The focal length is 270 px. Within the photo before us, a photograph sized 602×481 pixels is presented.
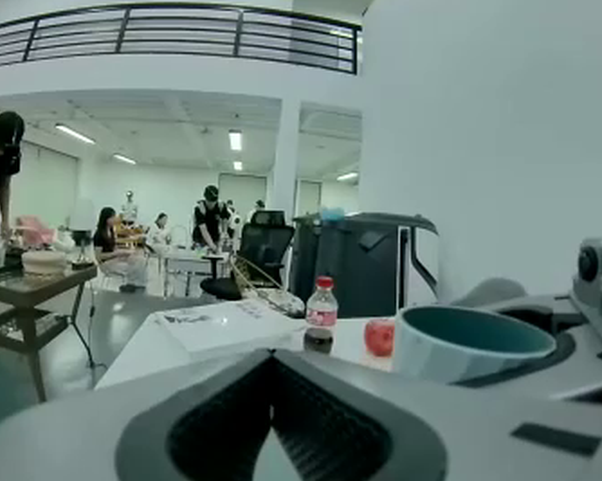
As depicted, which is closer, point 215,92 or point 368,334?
point 368,334

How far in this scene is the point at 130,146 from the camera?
483.4 cm

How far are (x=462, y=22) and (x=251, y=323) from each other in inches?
85.99

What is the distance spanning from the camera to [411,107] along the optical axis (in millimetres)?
2044

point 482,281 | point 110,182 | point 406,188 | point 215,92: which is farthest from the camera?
point 110,182

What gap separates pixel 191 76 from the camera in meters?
2.565

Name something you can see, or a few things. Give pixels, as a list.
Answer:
- cup [478,339]

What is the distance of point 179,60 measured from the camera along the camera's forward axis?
252.6 cm

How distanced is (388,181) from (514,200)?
1.275 meters

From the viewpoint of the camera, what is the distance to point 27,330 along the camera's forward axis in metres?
0.795

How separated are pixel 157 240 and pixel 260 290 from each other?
3.202 metres

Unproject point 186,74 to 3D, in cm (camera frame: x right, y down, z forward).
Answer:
(-125.9, -186.9, 255.2)

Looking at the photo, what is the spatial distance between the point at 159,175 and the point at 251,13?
389.5 cm

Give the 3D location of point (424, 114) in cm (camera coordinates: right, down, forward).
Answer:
(96.5, -94.3, 189.0)

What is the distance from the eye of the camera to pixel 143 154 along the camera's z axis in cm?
506.6

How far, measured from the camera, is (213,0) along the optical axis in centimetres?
267.1

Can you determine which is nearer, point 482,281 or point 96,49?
point 482,281

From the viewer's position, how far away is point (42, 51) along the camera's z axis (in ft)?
7.191
